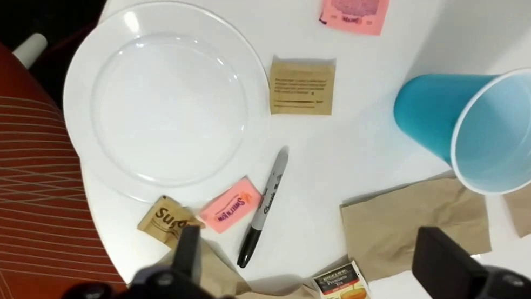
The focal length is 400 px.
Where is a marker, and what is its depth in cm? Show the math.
Location: (249, 244)
Opposite edges: (240, 266), (287, 147)
Size in pixels = √((287 - 240)² + (266 - 147)²) = 128 px
Actual size ≈ 13.9 cm
Distance = focal length · actual size / size in pixels = 400 · 13.9 / 128 = 43.4 cm
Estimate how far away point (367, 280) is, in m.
0.464
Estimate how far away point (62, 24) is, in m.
0.988
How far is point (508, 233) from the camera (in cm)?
48.7
